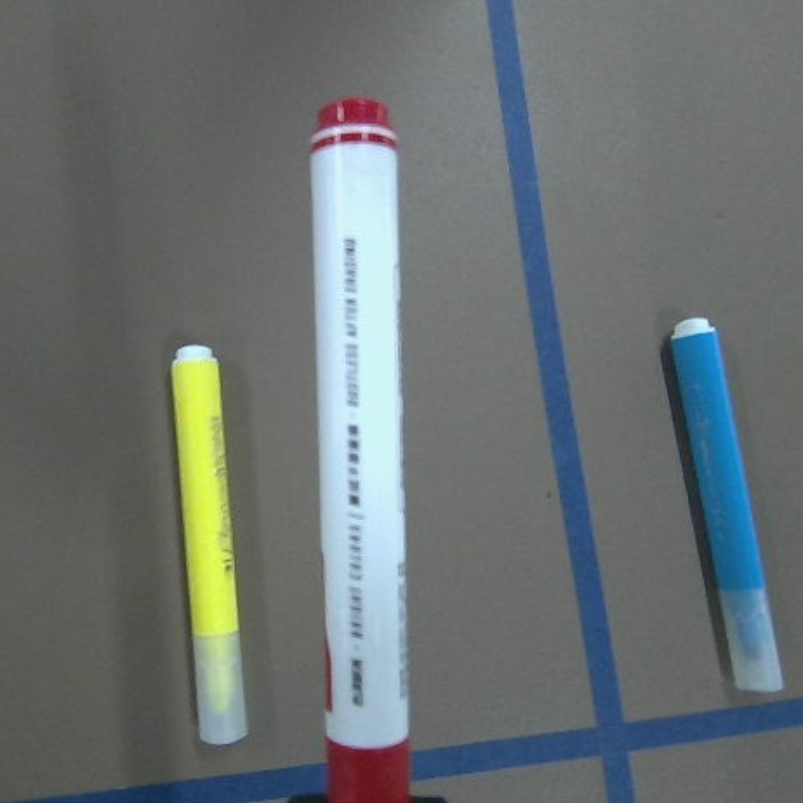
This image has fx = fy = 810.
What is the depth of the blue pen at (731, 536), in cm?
28.6
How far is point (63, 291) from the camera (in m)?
0.285
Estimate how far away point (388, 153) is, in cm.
13.4
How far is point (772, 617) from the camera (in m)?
0.294
